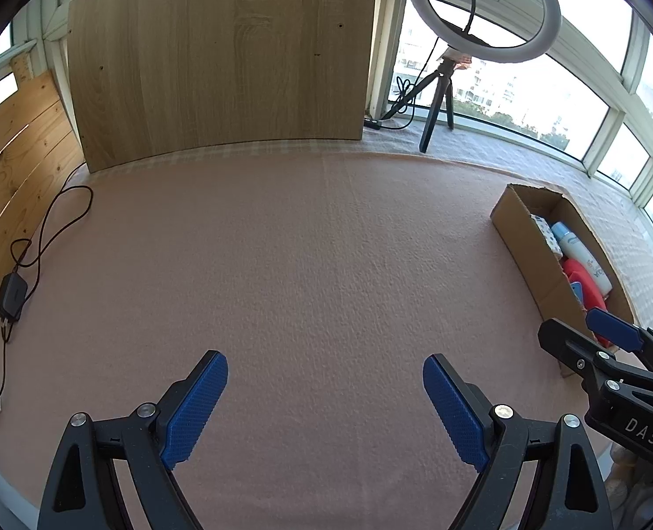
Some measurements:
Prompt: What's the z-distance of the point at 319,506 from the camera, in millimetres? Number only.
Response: 142

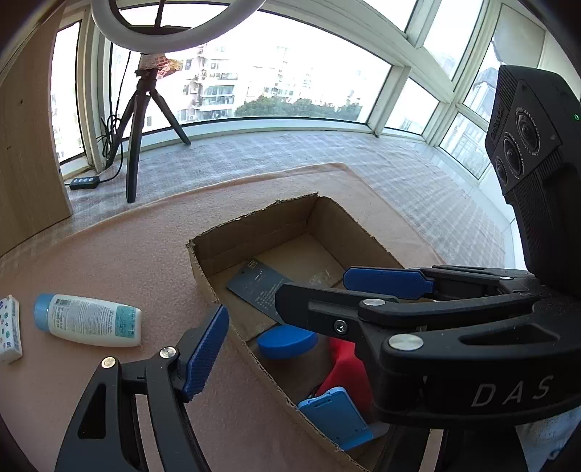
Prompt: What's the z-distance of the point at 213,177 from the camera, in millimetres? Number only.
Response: 336

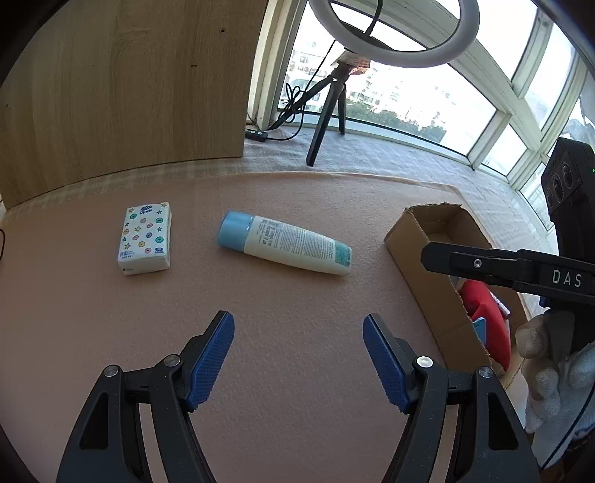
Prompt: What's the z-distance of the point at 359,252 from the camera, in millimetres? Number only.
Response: 279

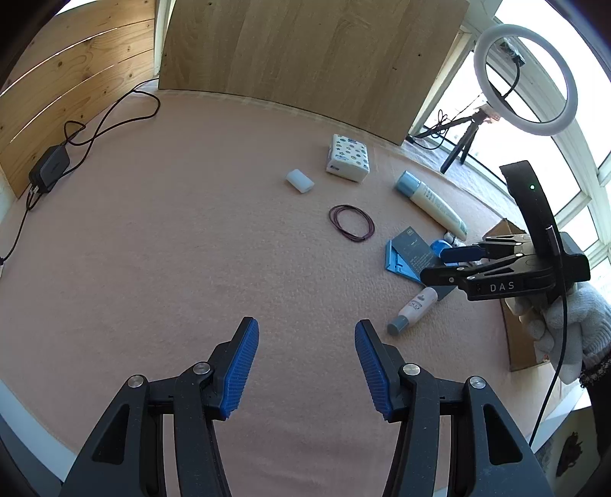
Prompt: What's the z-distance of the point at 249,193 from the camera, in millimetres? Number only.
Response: 247

